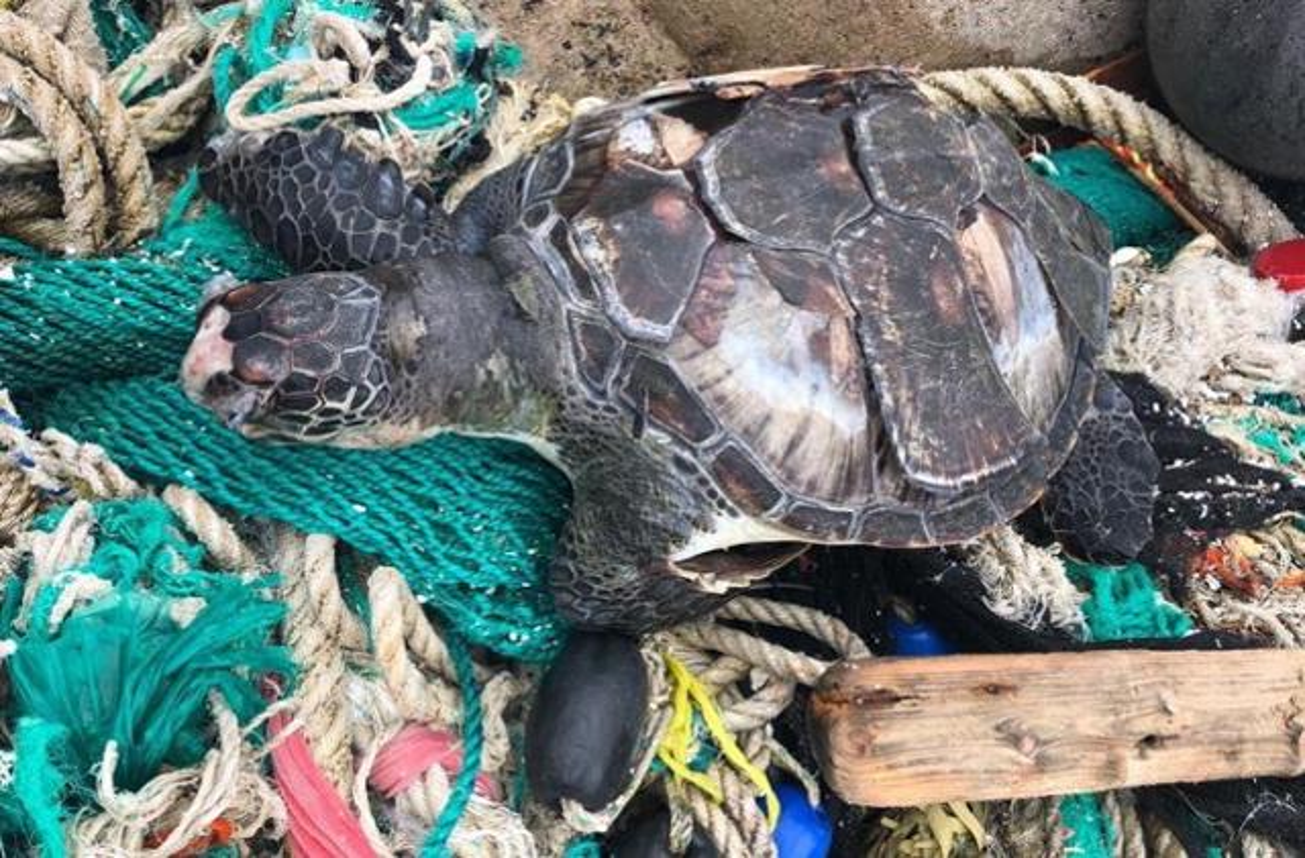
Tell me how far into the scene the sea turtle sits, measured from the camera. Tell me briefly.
Around 4.4 feet.
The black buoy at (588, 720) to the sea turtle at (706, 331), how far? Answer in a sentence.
The distance is about 0.9 feet.
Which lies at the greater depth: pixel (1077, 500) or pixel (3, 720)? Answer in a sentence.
Pixel (1077, 500) lies farther out.
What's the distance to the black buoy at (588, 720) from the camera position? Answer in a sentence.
The camera is 4.5 feet from the black buoy at (588, 720).
